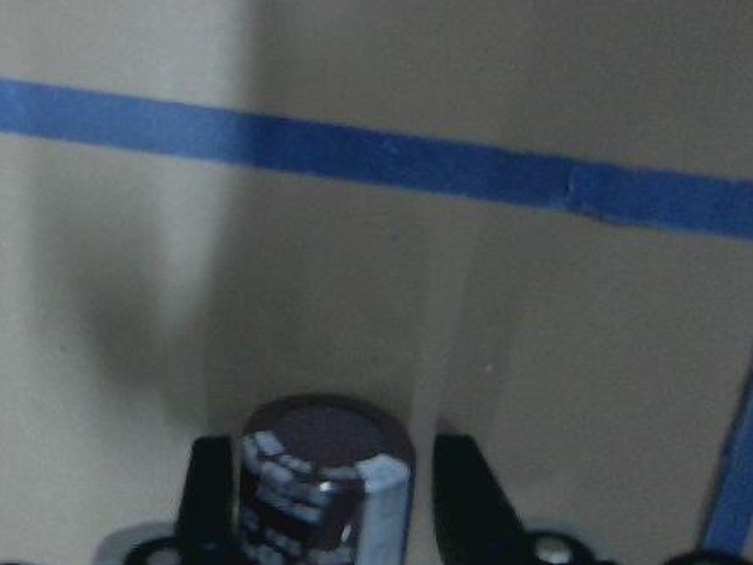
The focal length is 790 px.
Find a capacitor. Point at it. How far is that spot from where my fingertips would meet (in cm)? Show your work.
Where the fingertips would meet: pixel (331, 484), depth ~ 16.0 cm
Capacitor: pixel (327, 461), depth ~ 13.7 cm
Forward = object depth - fingertip depth = 13.7 - 16.0 = -2.3 cm
Right of the fingertips ~ -0.2 cm
Down from the fingertips ~ -1.2 cm
Total distance = sqrt(forward**2 + right**2 + down**2) = sqrt((-2.3)**2 + (-0.2)**2 + (-1.2)**2) = 2.6 cm
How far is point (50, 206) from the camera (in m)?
0.152
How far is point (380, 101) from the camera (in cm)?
14.1
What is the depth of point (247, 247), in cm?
15.0
